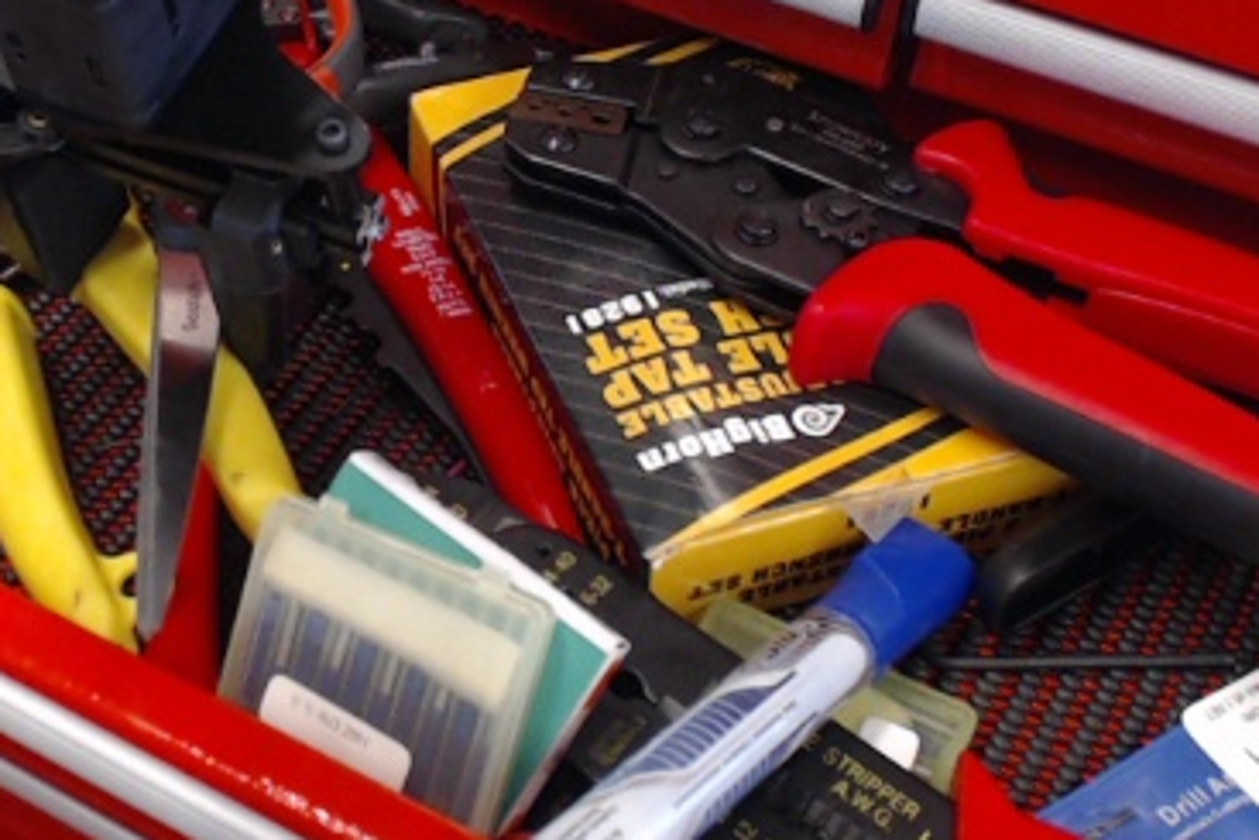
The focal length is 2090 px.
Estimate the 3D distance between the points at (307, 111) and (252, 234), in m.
0.023
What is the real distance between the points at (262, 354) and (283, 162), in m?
0.052
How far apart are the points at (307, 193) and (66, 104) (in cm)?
4.4
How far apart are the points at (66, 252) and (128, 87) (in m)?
0.078
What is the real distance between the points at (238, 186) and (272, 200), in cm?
0.7
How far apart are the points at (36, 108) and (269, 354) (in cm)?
6.3
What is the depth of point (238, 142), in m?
0.350
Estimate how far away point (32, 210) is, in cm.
39.8
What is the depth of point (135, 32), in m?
0.338
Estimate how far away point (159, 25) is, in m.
0.344
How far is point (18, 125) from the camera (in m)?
0.384
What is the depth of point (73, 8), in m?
0.329
